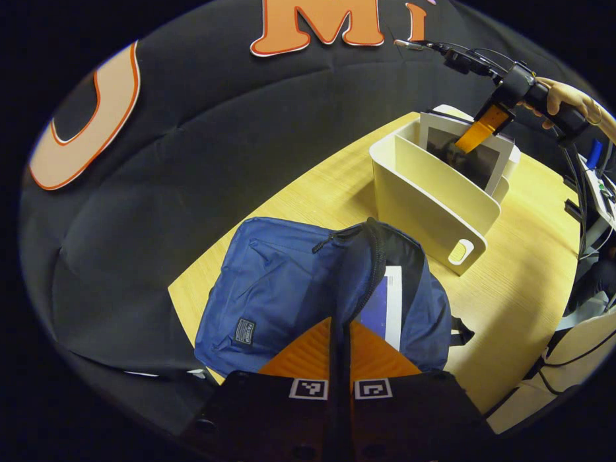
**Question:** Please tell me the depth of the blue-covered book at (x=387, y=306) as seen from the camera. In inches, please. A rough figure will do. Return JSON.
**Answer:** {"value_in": 11}

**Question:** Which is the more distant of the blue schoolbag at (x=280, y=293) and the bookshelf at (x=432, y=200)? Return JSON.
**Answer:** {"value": "blue schoolbag"}

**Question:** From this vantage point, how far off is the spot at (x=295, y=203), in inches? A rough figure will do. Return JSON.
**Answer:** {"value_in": 21}

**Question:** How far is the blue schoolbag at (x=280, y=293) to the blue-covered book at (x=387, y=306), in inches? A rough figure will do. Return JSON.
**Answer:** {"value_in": 6}

